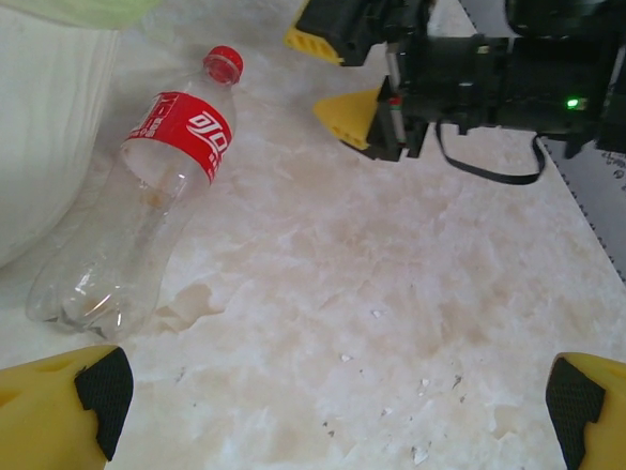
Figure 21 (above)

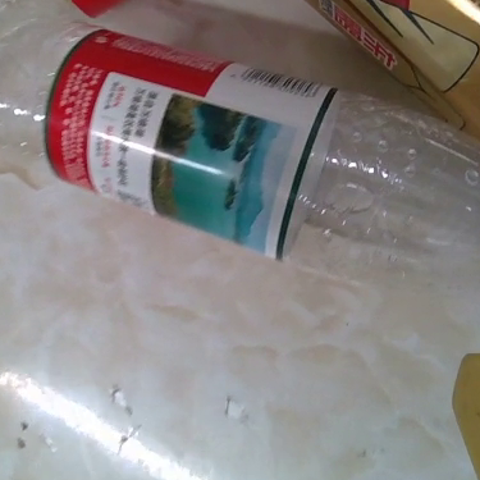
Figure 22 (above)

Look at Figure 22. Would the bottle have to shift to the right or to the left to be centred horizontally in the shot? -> left
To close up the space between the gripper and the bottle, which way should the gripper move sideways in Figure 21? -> left
